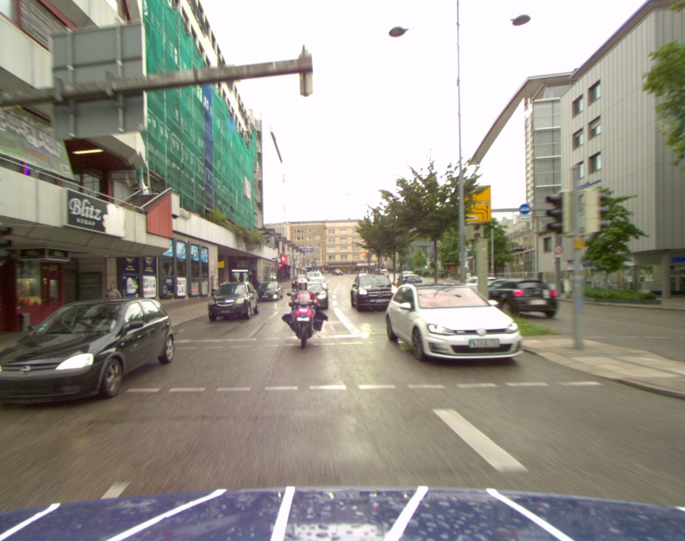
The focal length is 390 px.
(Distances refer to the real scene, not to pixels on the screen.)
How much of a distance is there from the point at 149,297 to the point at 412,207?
14.4 metres

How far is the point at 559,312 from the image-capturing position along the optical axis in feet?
45.9

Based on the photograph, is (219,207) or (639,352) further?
(219,207)

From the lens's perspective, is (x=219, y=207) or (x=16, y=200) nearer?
(x=16, y=200)

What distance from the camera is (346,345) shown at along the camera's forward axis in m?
10.0

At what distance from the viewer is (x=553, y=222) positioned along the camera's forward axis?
843cm

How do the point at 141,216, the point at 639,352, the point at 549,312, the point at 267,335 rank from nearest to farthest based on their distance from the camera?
1. the point at 639,352
2. the point at 267,335
3. the point at 549,312
4. the point at 141,216

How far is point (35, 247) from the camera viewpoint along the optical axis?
1110 cm

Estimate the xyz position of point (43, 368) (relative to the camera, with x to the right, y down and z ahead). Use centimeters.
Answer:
(-387, 125, 452)

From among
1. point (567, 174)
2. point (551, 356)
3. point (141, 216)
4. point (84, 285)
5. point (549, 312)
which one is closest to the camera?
point (551, 356)

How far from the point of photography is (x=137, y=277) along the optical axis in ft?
62.7

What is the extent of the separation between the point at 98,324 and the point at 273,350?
4108 mm

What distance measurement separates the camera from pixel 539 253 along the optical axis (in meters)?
52.3

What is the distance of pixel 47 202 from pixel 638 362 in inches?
557

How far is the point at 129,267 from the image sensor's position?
18.4 meters

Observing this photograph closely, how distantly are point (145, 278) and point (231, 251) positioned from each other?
1912 centimetres

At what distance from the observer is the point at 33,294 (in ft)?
47.5

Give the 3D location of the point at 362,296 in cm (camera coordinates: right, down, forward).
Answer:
(79, 125, 1859)

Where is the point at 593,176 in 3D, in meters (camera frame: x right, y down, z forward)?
(21.76, -8.14, 38.71)

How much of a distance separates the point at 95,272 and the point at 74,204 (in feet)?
22.4

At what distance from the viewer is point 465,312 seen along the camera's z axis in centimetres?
799

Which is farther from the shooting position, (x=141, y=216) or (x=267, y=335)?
(x=141, y=216)

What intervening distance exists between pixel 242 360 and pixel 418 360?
378 centimetres
